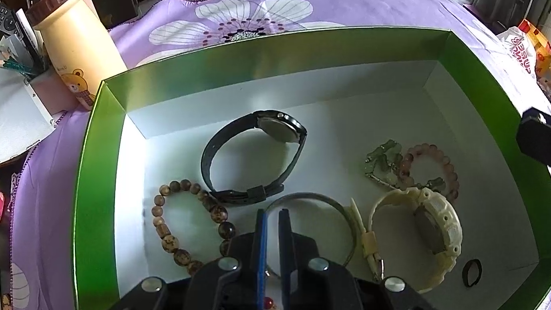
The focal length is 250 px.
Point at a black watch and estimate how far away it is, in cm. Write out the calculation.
Position in the image: (281, 126)
Edges: (227, 203), (272, 110)
Size in the image = sqrt((272 - 227)**2 + (203 - 110)**2) = 103 px
Physical size ~ 6.7 cm
Depth = focal length * physical size / size in the image = 250 * 6.7 / 103 = 16.3 cm
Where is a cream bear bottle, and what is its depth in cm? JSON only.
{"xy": [83, 52], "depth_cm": 16.5}
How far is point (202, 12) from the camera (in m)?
0.30
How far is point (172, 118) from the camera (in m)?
0.18
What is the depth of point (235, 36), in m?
0.26
